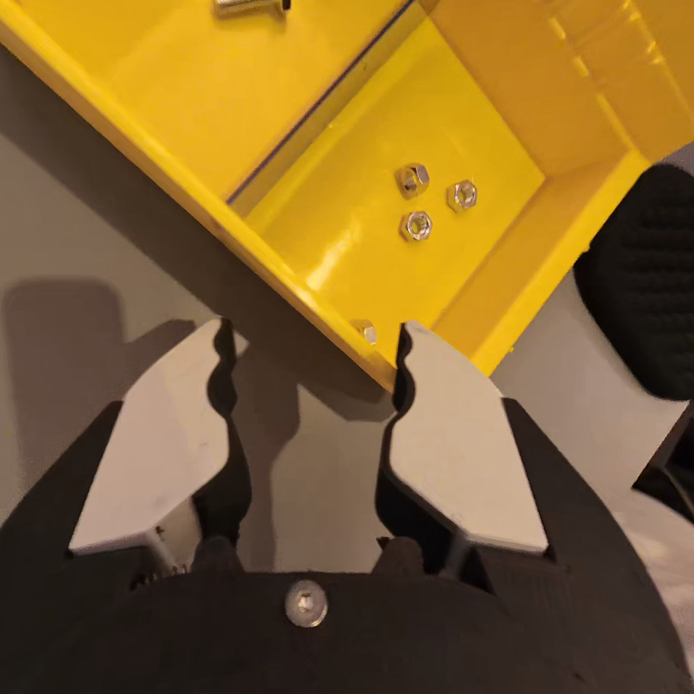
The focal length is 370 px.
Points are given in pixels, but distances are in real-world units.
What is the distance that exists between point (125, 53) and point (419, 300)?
20.1 cm

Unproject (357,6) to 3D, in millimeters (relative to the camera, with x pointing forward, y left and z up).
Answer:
(206, -5, 189)

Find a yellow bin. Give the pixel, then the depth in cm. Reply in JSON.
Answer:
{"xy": [174, 114], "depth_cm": 17.8}

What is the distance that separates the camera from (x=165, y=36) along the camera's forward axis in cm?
17.4

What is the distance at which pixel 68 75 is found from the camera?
0.275 feet

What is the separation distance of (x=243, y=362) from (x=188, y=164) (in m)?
0.106

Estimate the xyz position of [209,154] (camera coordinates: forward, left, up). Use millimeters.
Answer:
(185, 72, 100)

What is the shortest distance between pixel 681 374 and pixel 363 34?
336 mm

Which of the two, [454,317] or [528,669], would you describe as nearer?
[528,669]

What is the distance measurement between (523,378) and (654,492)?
1.176 ft

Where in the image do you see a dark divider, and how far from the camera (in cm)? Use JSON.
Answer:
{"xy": [353, 67], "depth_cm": 15.8}

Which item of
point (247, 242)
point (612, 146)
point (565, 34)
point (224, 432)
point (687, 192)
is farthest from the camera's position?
point (687, 192)

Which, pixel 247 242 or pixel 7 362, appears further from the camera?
pixel 7 362

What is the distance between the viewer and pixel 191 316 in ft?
0.627

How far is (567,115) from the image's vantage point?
0.754ft

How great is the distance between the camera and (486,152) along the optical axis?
247 mm

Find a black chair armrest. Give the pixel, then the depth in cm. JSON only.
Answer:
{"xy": [666, 279], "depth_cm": 29.5}

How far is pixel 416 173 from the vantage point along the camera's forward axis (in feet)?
0.700

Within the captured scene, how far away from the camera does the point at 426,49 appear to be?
0.224m

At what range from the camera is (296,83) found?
0.199 m
